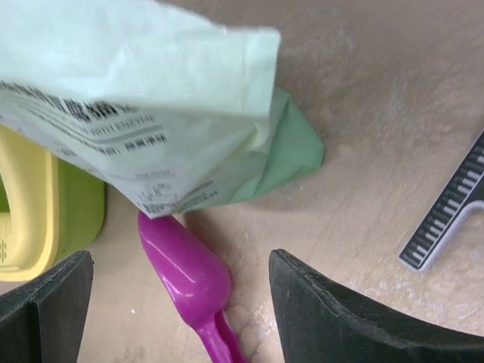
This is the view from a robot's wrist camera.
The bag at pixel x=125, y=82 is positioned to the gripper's left.
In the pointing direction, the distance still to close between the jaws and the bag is 2.1 inches.
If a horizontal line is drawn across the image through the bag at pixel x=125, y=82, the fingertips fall below it.
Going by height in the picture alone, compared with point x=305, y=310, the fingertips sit higher.
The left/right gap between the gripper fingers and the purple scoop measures 0.4 inches right.
